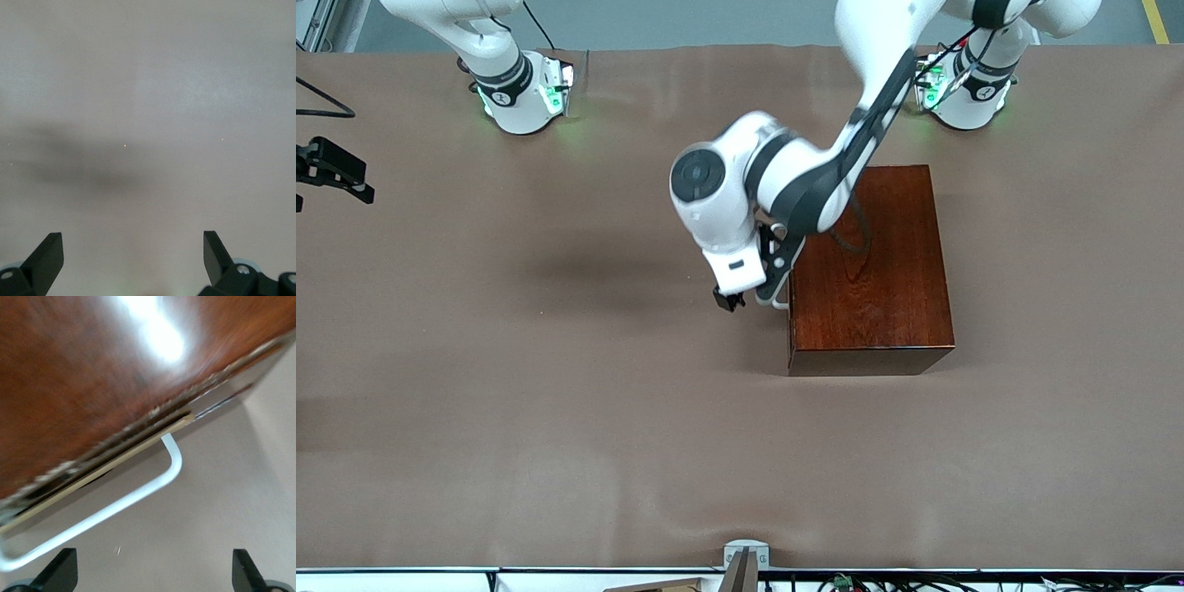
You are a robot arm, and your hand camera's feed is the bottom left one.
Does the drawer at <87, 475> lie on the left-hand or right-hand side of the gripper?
left
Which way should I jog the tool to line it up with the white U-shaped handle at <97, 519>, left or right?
left
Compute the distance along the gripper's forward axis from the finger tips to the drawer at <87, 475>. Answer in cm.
2.2
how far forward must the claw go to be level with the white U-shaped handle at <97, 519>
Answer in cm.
3.8
